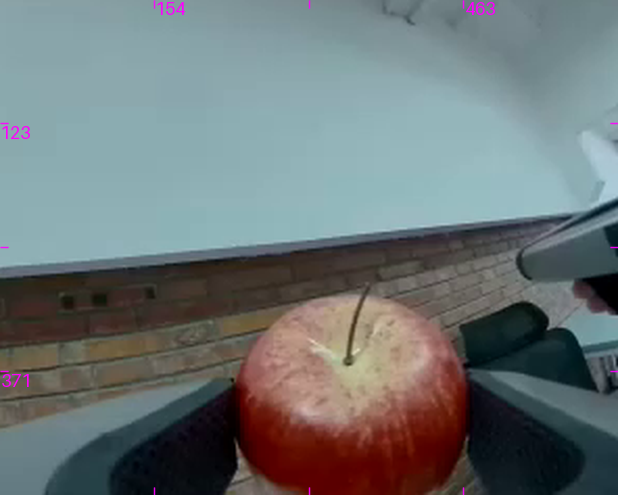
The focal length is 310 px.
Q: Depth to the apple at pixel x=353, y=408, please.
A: Depth: 68mm.
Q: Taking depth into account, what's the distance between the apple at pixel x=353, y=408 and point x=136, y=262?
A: Approximately 696mm.
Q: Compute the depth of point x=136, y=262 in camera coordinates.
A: Point x=136, y=262 sits about 651mm away.
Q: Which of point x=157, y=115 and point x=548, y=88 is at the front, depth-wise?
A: Looks like point x=157, y=115.
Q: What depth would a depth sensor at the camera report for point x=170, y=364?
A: That's 694mm.
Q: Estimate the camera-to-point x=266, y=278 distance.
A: Roughly 865mm from the viewpoint.
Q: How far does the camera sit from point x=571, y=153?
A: That's 2115mm.
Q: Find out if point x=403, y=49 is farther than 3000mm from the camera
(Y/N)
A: N.
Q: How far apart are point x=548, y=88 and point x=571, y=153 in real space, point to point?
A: Somewhere around 722mm.
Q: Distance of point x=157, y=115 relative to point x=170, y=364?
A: Approximately 587mm.
